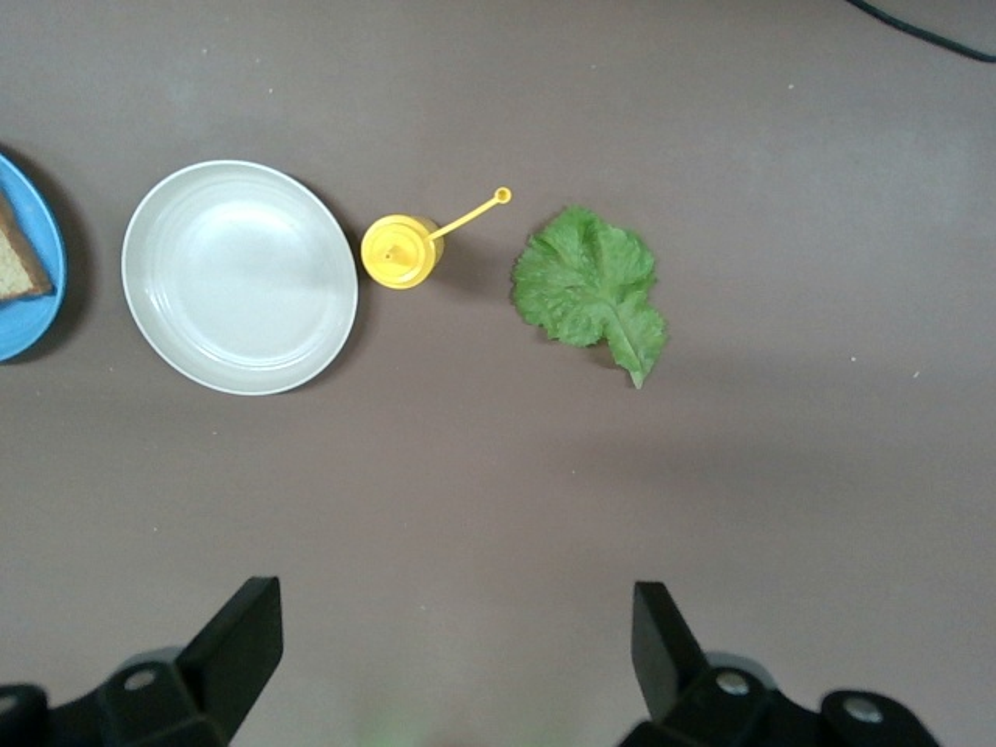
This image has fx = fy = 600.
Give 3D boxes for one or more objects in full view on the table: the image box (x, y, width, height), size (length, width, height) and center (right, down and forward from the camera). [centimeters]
green lettuce leaf: [512, 207, 156, 182]; [15.0, 10.8, 2.8]; [9.0, -7.1, 52.8] cm
white plate: [121, 160, 237, 235]; [19.5, 19.2, 2.3]; [-22.1, -8.0, 52.5] cm

